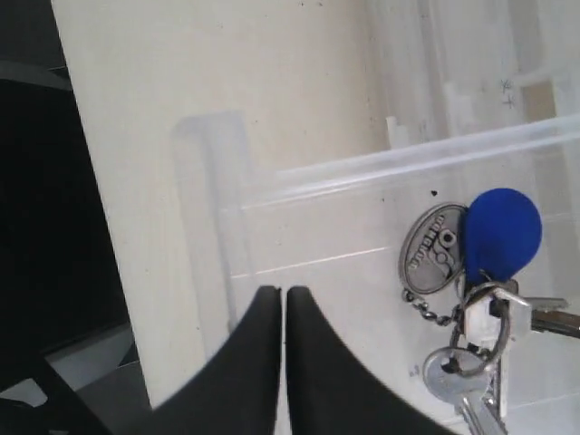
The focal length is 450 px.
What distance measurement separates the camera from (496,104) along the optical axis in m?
0.34

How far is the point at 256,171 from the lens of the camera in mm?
309

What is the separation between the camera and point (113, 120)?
0.29 meters

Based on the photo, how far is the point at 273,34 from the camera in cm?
31.9

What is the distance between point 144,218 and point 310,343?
23.0cm

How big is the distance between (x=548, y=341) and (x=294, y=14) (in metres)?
0.31

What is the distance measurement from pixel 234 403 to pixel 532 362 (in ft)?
1.13

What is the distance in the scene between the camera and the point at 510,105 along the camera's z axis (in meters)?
0.34

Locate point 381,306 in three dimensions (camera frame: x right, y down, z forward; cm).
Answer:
(6.5, 7.7, 31.6)

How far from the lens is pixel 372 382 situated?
0.243 ft

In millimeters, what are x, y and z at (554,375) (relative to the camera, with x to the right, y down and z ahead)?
(200, 134, 340)

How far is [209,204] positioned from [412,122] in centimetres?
15.9

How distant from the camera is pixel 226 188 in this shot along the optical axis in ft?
1.00

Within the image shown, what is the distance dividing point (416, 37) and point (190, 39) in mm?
165

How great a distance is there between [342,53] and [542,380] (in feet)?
0.94

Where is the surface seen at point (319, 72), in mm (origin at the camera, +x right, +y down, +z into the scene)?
(22, -90, 323)

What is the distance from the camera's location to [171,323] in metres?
0.29

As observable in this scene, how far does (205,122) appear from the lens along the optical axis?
1.004ft
